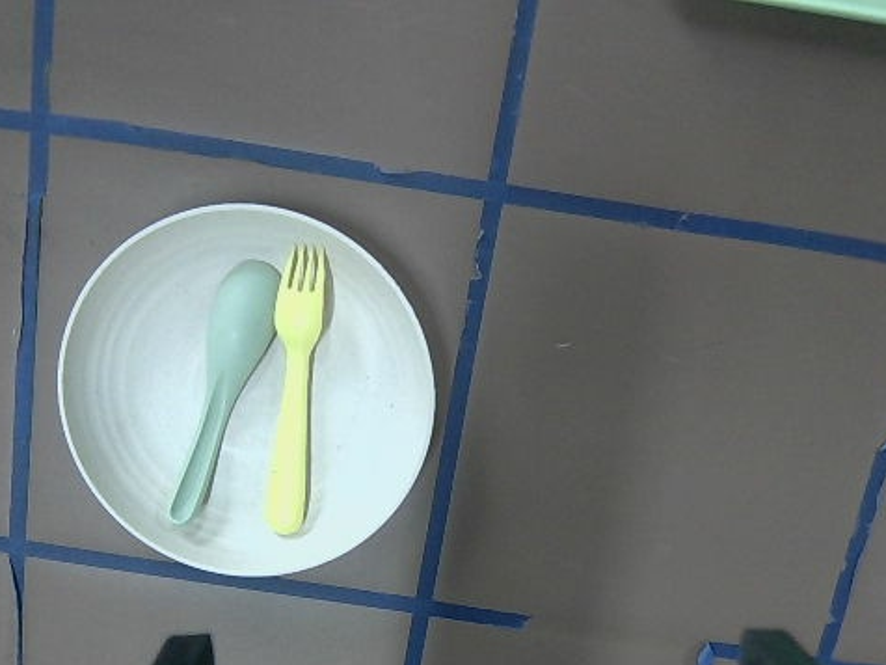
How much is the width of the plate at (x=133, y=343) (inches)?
7.8

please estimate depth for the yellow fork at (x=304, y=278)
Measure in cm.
45.3

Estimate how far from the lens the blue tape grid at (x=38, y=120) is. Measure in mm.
450

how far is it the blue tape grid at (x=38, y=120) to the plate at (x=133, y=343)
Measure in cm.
12.3

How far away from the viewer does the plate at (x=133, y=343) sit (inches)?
18.6

